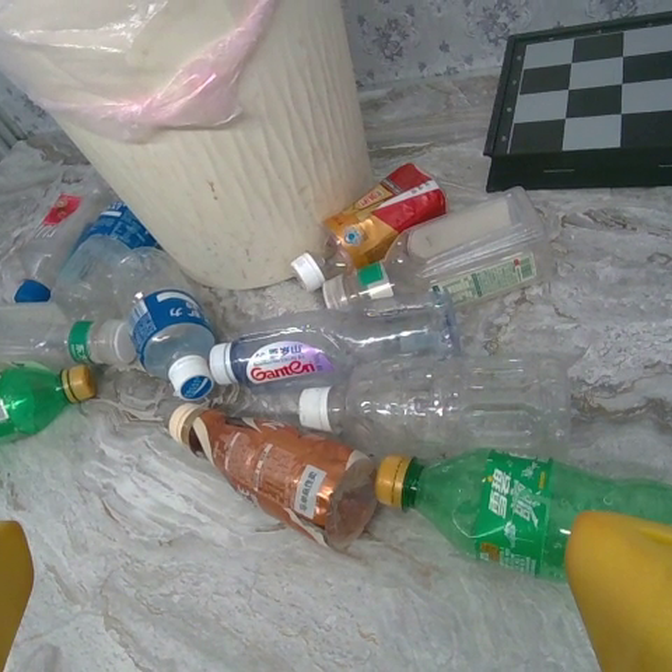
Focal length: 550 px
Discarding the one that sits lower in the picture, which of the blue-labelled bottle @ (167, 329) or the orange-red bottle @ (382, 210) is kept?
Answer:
the orange-red bottle
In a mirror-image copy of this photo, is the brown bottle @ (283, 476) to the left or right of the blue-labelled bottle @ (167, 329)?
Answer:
left
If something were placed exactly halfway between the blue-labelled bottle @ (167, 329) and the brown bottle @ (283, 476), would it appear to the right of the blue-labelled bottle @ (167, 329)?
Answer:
yes
